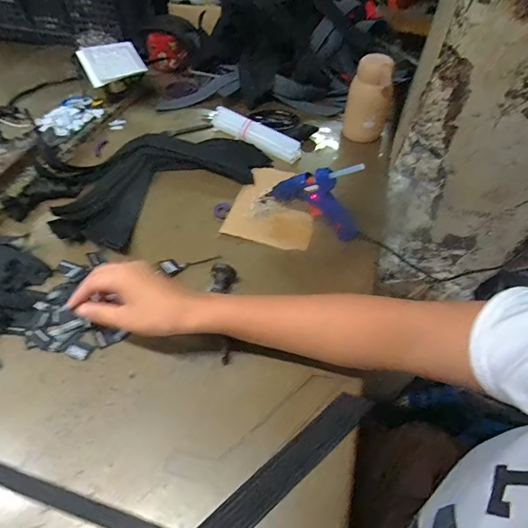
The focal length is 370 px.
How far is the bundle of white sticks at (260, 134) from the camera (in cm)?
67.8
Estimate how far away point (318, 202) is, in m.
0.503
